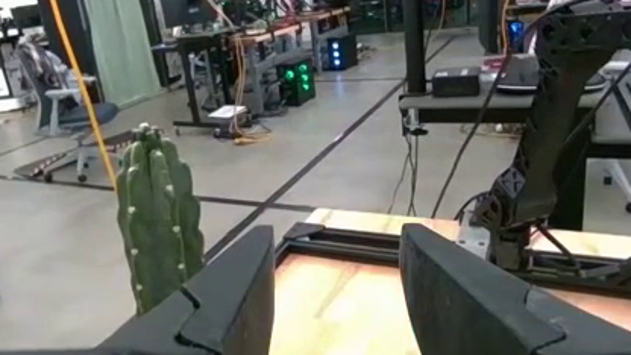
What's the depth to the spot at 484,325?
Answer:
7.0 cm
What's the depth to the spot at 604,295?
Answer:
70.2 cm
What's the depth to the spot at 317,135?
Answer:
442.5 cm
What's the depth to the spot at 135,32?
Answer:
573.3 cm
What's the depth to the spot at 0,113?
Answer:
556.9 cm
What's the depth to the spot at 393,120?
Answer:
460.5 cm
